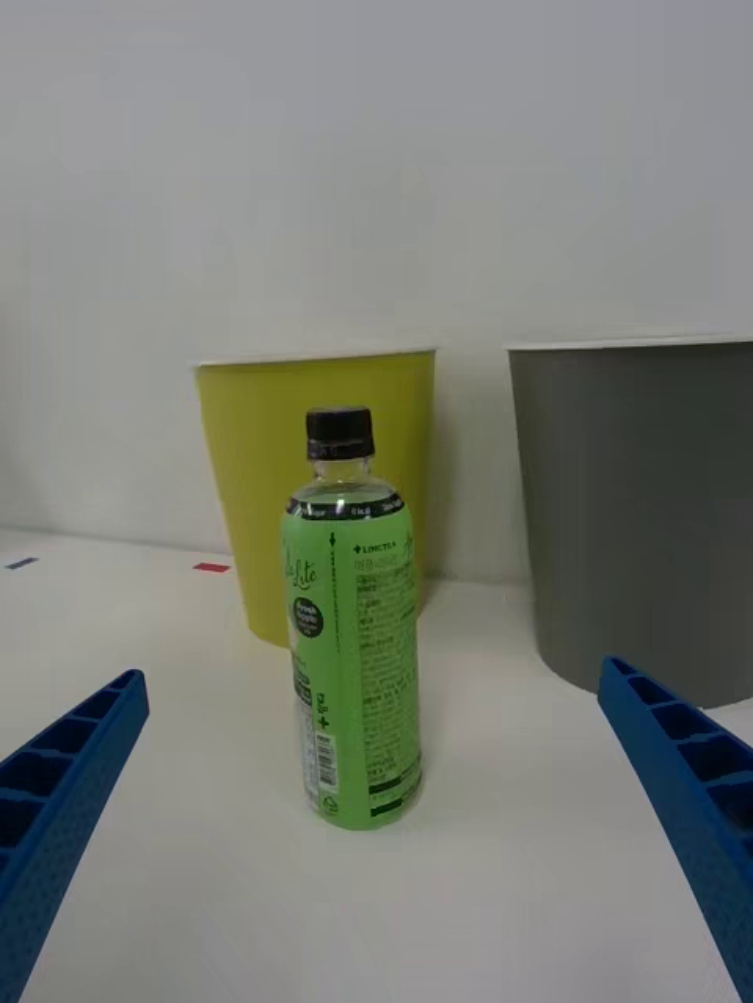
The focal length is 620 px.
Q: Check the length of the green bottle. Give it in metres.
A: 0.206 metres
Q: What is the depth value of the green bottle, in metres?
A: 0.268 metres
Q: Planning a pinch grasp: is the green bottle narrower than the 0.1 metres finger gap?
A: yes
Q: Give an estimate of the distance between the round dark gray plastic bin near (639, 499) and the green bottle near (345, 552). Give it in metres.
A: 0.181 metres
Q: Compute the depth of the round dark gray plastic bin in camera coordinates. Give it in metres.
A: 0.346 metres
